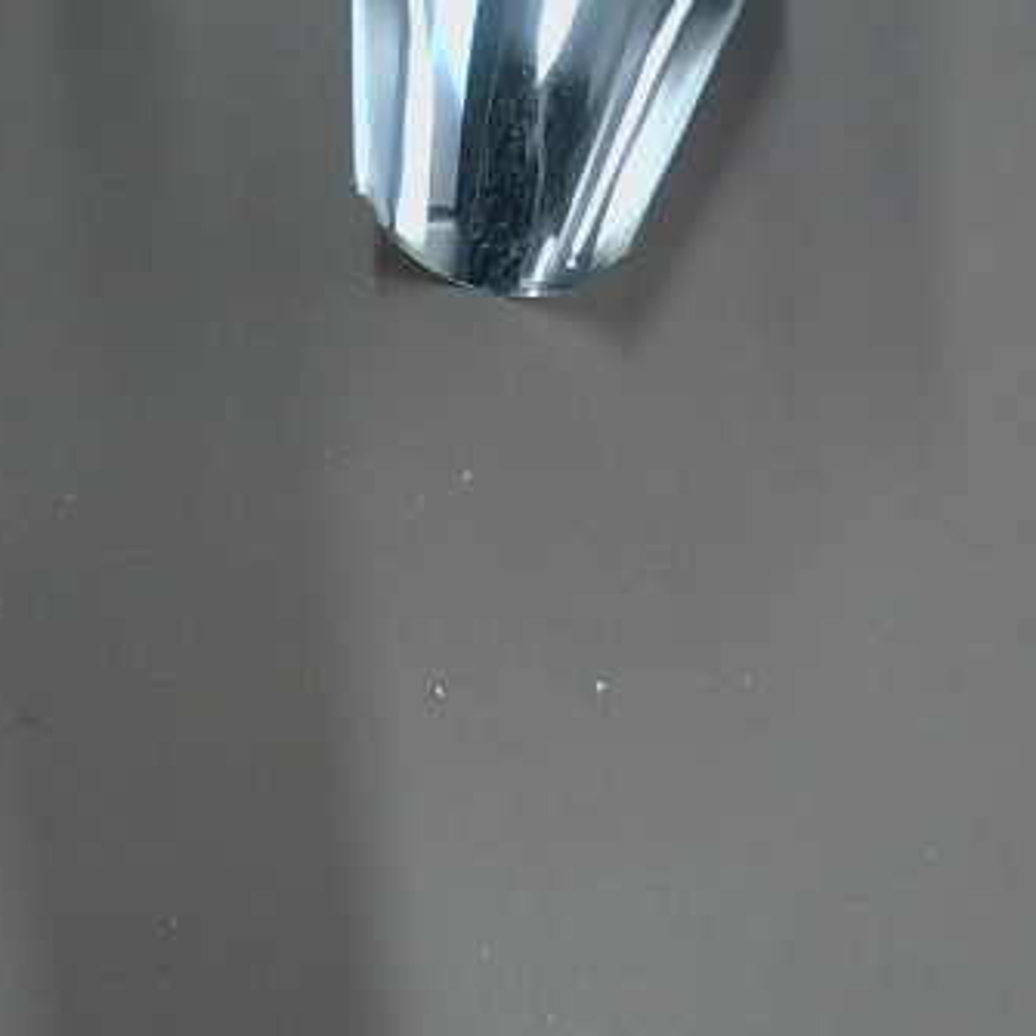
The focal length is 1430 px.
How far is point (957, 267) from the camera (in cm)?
35.6
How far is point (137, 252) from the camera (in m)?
0.363
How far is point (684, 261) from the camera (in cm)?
35.8
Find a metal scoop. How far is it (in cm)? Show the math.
Pixel: (539, 63)
Endpoints: (351, 88), (706, 88)
Span in pixels = 706 - 351 = 355 px
Physical span ~ 8.3 cm
Depth = focal length * physical span / span in pixels = 1430 * 8.3 / 355 = 33.4 cm
